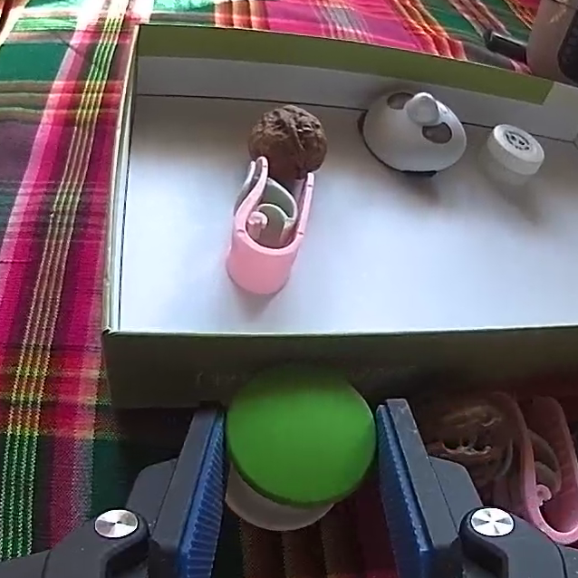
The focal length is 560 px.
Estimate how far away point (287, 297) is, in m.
0.173
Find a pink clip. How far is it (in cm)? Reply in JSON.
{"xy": [262, 269], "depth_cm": 16.2}
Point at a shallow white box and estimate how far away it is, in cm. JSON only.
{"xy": [458, 277], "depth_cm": 19.6}
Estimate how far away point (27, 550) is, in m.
0.111
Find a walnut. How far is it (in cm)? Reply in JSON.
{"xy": [287, 134], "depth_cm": 19.1}
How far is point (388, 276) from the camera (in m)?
0.189
